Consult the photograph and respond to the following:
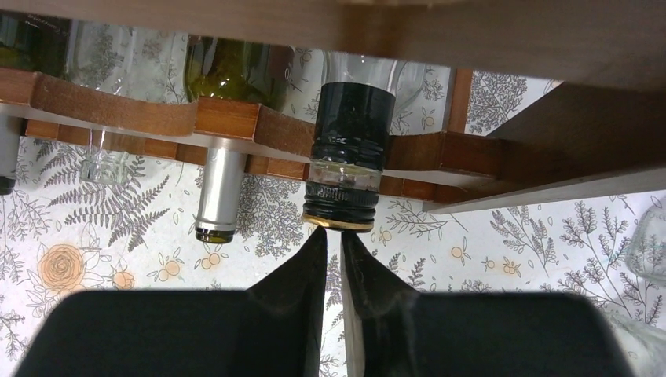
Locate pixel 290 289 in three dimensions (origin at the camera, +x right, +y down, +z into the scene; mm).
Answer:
(-11, 23, 80)

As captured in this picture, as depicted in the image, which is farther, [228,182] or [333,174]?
[228,182]

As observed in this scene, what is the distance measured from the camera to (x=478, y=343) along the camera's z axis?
31 millimetres

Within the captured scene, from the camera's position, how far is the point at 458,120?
9.31 inches

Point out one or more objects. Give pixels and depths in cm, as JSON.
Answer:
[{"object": "wine rack", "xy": [228, 119], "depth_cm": 13.1}]

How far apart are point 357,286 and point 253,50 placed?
190mm

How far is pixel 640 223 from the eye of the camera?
0.260 metres

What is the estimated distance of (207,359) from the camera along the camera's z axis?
3.4 cm

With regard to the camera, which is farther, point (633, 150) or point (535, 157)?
point (535, 157)

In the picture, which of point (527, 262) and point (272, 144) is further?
point (527, 262)

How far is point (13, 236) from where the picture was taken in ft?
0.964

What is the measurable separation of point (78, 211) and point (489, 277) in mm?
348

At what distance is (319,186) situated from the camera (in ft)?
0.413

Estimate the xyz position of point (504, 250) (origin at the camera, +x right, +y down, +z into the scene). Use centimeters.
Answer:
(13.2, 4.6, 26.5)

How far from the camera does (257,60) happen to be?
0.746 ft

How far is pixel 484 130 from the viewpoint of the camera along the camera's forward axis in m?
0.275

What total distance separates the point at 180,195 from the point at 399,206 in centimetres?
18.4
